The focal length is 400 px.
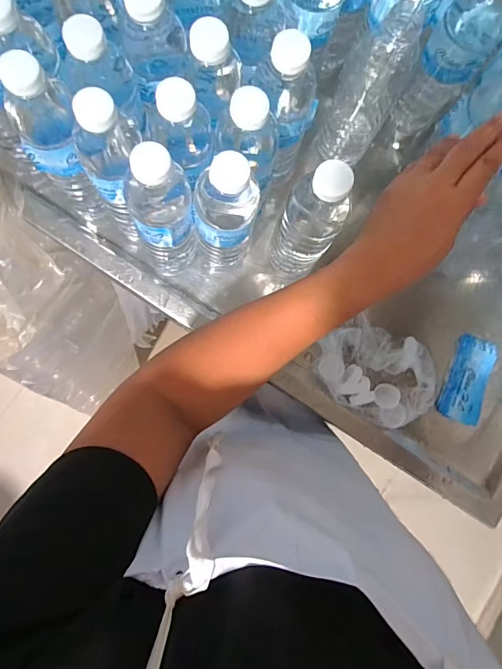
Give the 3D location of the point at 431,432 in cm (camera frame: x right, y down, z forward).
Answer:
(23.0, 12.5, 50.7)

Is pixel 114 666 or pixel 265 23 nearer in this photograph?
pixel 114 666

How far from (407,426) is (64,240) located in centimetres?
48.4

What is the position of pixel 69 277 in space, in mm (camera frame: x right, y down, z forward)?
(-244, -77, 536)

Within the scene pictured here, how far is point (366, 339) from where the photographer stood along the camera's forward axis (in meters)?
0.497

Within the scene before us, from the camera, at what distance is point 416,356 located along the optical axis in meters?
0.505

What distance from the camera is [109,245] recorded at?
1.638 ft

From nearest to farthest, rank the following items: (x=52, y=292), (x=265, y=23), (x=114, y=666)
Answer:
(x=114, y=666), (x=265, y=23), (x=52, y=292)

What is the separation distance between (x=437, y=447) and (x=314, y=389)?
17.5 centimetres

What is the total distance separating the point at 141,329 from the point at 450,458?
0.679 meters

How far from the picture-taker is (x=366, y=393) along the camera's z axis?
47.8 cm

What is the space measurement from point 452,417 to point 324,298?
0.975 ft

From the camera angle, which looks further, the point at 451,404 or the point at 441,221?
the point at 451,404

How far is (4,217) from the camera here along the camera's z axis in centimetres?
47.0

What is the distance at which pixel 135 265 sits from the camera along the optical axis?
1.639ft

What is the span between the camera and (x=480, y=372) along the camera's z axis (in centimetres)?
51.3

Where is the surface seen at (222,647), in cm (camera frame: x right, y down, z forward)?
(-1.2, 13.6, 17.3)

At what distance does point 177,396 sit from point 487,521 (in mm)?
440

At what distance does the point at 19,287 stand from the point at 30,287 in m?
0.014

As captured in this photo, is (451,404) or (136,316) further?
(136,316)

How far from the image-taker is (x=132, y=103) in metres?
0.368

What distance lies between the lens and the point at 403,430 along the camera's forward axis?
1.648 feet

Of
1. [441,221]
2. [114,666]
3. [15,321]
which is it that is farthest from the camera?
[15,321]
